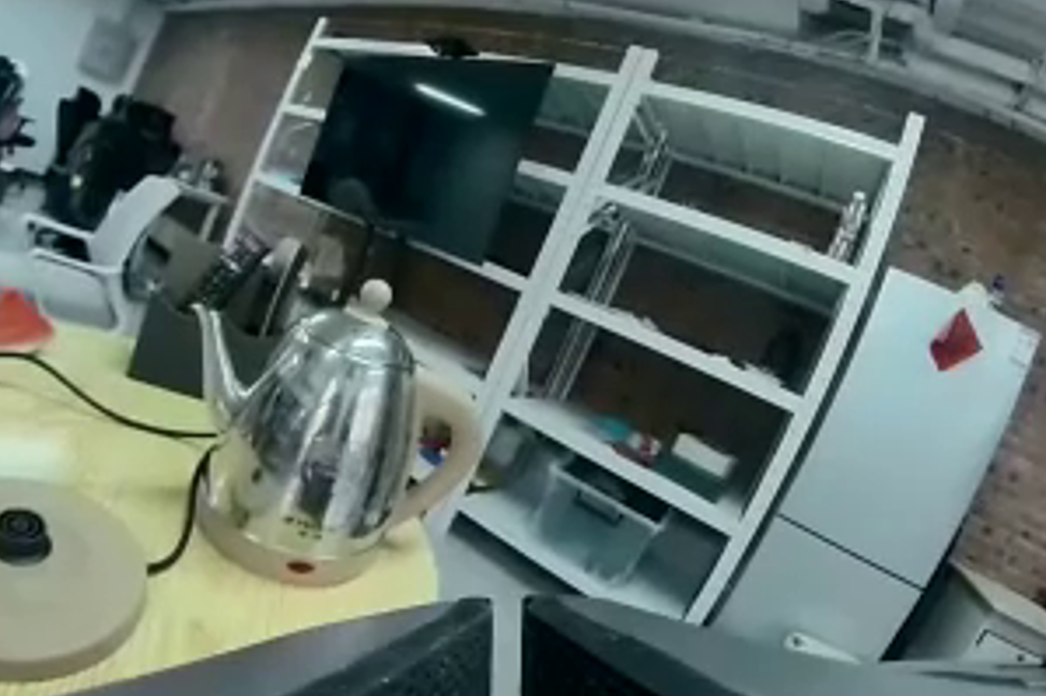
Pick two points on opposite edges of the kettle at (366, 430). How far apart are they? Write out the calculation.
Actual span ≈ 20.9 cm
Edge pixels: (211, 455), (474, 413)
Span in pixels = √((474 − 211)² + (455 − 413)²) = 266 px
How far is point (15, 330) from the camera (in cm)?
41.7
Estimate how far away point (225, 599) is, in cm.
30.4
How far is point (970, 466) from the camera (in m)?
1.227
